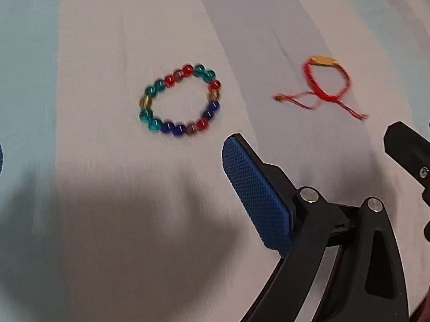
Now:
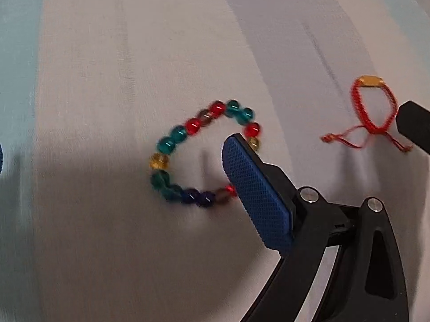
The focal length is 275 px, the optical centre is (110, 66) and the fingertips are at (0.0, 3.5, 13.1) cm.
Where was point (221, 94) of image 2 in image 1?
[191, 60]
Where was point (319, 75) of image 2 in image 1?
[274, 53]
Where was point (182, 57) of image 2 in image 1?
[163, 36]
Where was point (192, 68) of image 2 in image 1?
[170, 43]
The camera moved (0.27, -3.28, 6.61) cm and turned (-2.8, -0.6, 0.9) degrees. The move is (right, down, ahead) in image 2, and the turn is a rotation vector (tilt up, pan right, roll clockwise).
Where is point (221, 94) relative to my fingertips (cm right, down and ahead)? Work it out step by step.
Same point in image 1: (191, 60)
Lens distortion: small
Corrected for the turn = (191, 60) rotated by (2.8, 0.6, -0.9) degrees = (194, 45)
Parallax in y = 45 - 94 = -49 px
Pixels from centre = 45 - 66 = -21 px
Depth = (focal length * move down - pixels from centre * move ahead) / parallax = (275 * (-3.28) - (-21) * 6.61) / (-49) = (-902 - (-138.81)) / (-49) = -763.19 / (-49) = 15.6 cm
Right of the camera ~ 6.7 cm
Down from the camera ~ 1.7 cm
Offset = (right, down, depth) - fingertips = (6.7, 1.7, 15.6) - (0.0, 3.5, 13.1) = (6.7, -1.8, 2.5) cm
Between the fingers? no
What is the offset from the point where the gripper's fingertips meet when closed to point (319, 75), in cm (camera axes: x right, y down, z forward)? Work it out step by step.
Same point in image 1: (274, 53)
Lens distortion: too large to triangulate
Depth ~ 16.1 cm
Right of the camera ~ 15.5 cm
Down from the camera ~ 0.7 cm
Offset = (right, down, depth) - fingertips = (15.5, 0.7, 16.1) - (0.0, 3.5, 13.1) = (15.5, -2.8, 3.0) cm
Between the fingers? no
